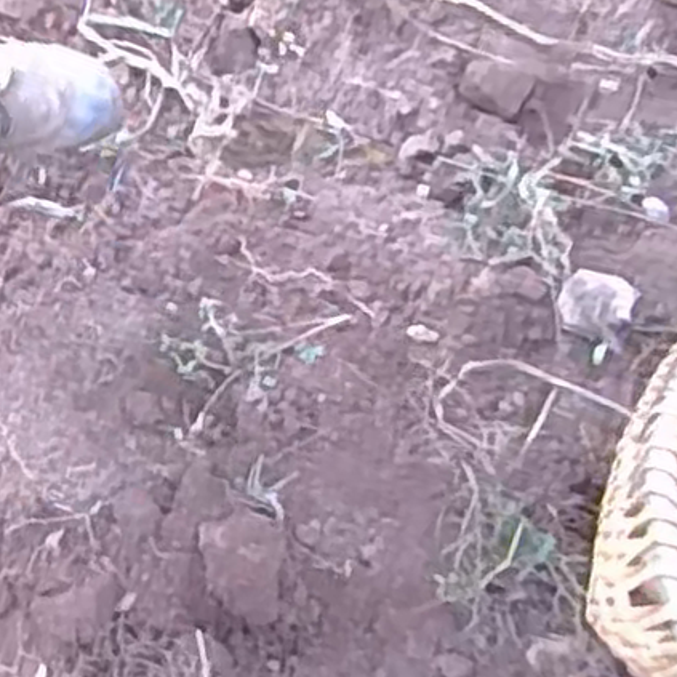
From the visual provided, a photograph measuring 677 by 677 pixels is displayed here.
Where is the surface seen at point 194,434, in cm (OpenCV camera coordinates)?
(-12.7, 8.5, 96.3)

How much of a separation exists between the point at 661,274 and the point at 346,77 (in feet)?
1.277

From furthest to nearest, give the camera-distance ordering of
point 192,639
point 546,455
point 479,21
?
point 479,21 → point 546,455 → point 192,639

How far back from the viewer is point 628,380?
3.077 feet

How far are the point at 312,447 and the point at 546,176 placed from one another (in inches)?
13.00

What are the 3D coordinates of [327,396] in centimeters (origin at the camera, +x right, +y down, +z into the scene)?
(-1.1, 5.1, 97.5)

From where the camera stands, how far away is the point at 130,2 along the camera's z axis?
123.3 centimetres

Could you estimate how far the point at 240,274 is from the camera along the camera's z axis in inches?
41.22

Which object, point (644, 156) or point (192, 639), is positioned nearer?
point (192, 639)

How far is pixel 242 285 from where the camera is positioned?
3.401ft

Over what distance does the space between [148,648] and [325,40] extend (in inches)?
26.01

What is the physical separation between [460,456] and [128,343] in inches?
11.93

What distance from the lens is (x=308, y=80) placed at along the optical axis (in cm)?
116.9

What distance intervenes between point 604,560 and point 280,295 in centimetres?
41.0

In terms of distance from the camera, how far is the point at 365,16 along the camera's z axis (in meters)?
1.190

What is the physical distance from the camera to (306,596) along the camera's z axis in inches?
34.35

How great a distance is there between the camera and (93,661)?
812 millimetres

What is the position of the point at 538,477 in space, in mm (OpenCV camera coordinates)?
(157, 112, 896)

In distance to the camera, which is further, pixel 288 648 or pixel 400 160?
pixel 400 160

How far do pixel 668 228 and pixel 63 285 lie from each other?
1.785 ft

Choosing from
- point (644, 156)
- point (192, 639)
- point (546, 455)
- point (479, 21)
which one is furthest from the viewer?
point (479, 21)

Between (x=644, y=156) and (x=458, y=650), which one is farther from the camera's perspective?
(x=644, y=156)

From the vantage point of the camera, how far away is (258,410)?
37.85 inches
